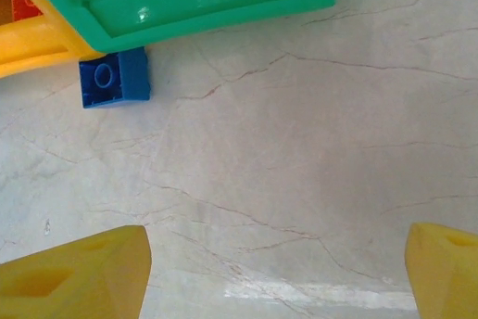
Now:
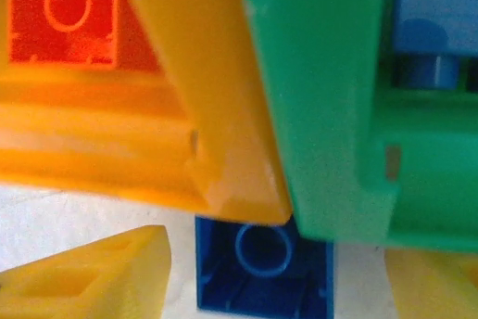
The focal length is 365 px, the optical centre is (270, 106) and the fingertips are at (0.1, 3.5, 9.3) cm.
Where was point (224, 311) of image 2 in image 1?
[91, 105]
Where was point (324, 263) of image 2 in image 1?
[119, 70]
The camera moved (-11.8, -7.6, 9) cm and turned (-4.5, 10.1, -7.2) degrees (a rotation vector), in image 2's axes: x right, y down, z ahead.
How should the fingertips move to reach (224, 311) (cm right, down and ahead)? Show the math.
In image 1: (91, 105)
Lens distortion: small
Without the rotation = (91, 105) rotated by (4.5, -10.1, 7.2) degrees = (5, 45)
Disparity in y = 45 - 311 = -266 px
Pixels from centre = 45 - 106 = -61 px
Depth = (focal length · move down - pixels from centre · move ahead) / disparity = (365 · (-7.6) - (-61) · 9) / (-266) = (-2774 - (-549)) / (-266) = -2225 / (-266) = 8.4 cm
Right of the camera = (x - centre x) · depth / focal length = (224 - 270) · 8.4 / 365 = -1.1 cm
Down from the camera = (y - centre y) · depth / focal length = (311 - 106) · 8.4 / 365 = 4.7 cm
Offset = (right, down, depth) - fingertips = (-1.1, 4.7, 8.4) - (0.1, 3.5, 9.3) = (-1.2, 1.2, -0.9) cm
Between the fingers? yes
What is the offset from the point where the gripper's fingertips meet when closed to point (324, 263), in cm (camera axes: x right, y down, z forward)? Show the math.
In image 1: (119, 70)
Lens distortion: small
Without the rotation = (119, 70) rotated by (4.5, -10.1, 7.2) degrees = (43, 11)
Disparity in x = 43 - 324 = -281 px
Pixels from centre = 43 - 270 = -227 px
Depth = (focal length · move right - pixels from centre · move ahead) / disparity = (365 · (-11.8) - (-227) · 9) / (-281) = (-4307 - (-2043)) / (-281) = -2264 / (-281) = 8.1 cm
Right of the camera = (x - centre x) · depth / focal length = (324 - 270) · 8.1 / 365 = 1.2 cm
Down from the camera = (y - centre y) · depth / focal length = (263 - 106) · 8.1 / 365 = 3.5 cm
Offset = (right, down, depth) - fingertips = (1.2, 3.5, 8.1) - (0.1, 3.5, 9.3) = (1.1, 0.0, -1.2) cm
Between the fingers? yes
